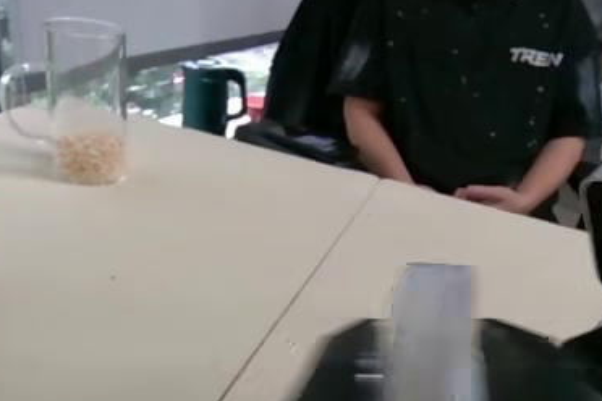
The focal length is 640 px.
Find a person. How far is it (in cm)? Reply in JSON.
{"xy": [474, 57], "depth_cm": 103.2}
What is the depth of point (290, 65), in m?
1.175
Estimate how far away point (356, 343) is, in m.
0.093
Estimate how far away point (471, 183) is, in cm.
107.4
